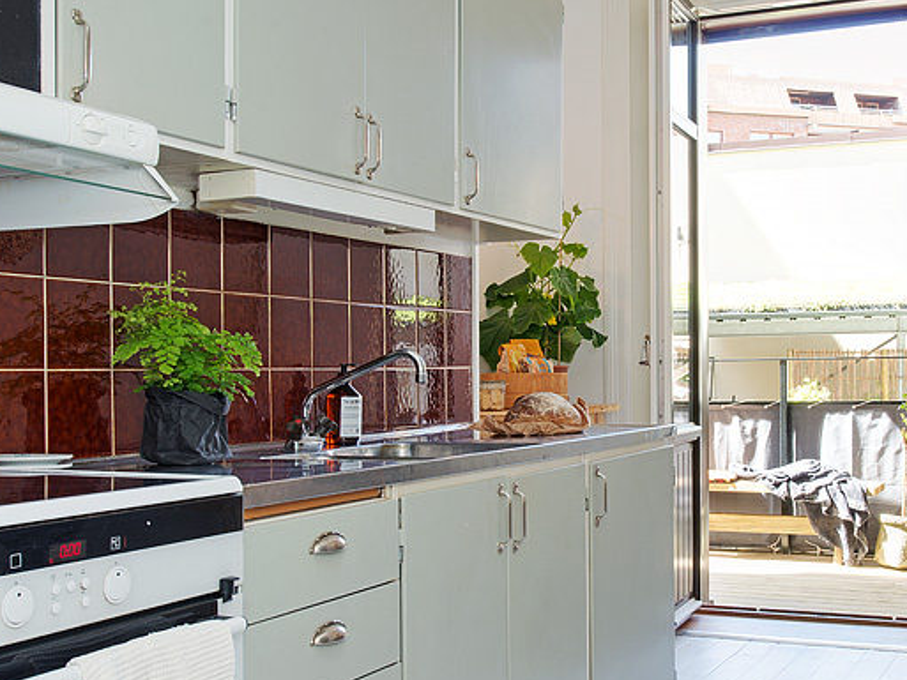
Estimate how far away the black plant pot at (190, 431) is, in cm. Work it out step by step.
Edges: (142, 427), (227, 427)
Real span ≈ 14.2 cm
Span in the image = 227 - 142 = 85 px
Focal length ≈ 1230 px
Distance from the camera = focal length · real span / span in the image = 1230 · 14.2 / 85 = 205.5 cm
